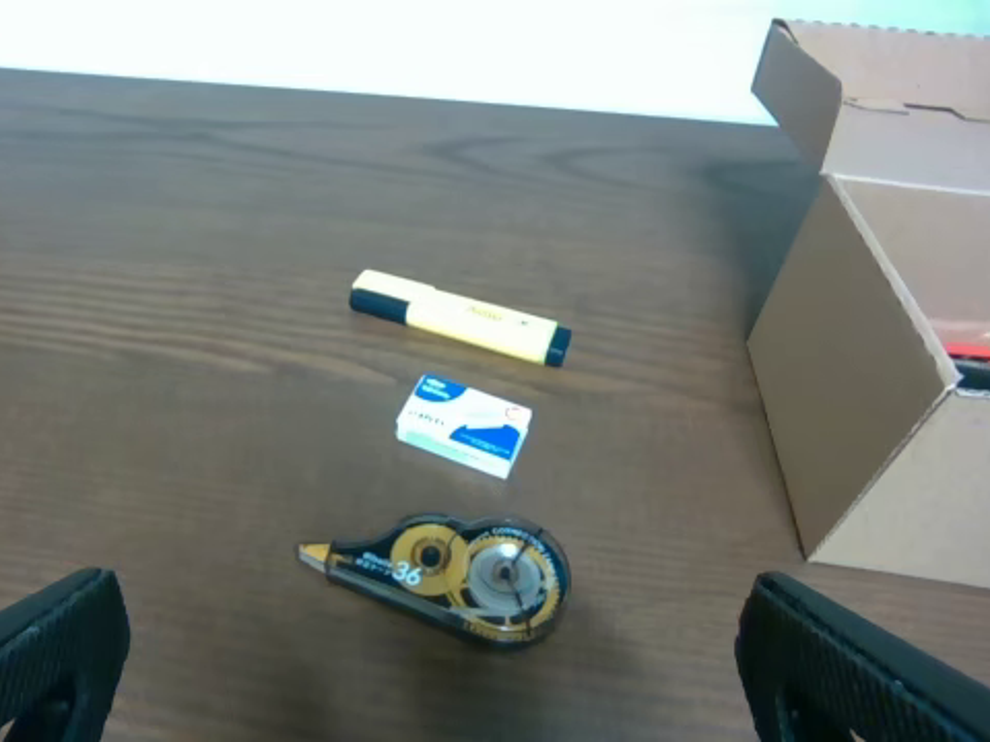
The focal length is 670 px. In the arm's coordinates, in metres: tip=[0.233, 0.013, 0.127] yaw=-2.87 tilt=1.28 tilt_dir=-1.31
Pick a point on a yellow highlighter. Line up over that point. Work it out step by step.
Yellow highlighter: at (526, 336)
Going straight down, the gripper lands: below the image
Offset right in the image ≈ 0.055 m
Offset up in the image ≈ 0.212 m
Image right, in the arm's axes = (cos(yaw), sin(yaw)) = (cos(-2.87), sin(-2.87)) = (-0.963, -0.268)
Image up, in the arm's axes = (-sin(yaw), cos(yaw)) = (0.268, -0.963)
Move = offset right × image right + offset up × image up = 0.055 × (-0.963, -0.268) + 0.212 × (0.268, -0.963) = (0.004, -0.219) m
New position = tip + move = (0.233, 0.013) + (0.004, -0.219) = (0.237, -0.206) m
Distance to move = √(0.004² + (-0.219)²) = 0.219 m
Lined up already (within 0.02 m)? 0.219 ≥ 0.02, so no
